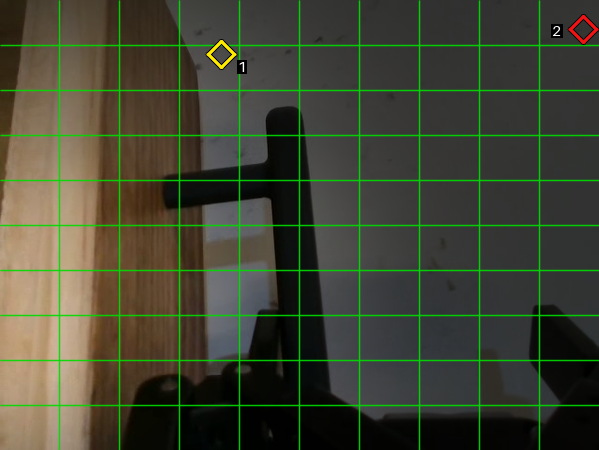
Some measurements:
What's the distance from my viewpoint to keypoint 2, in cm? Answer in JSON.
{"value_cm": 29.3}
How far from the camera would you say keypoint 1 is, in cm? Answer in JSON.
{"value_cm": 32.0}
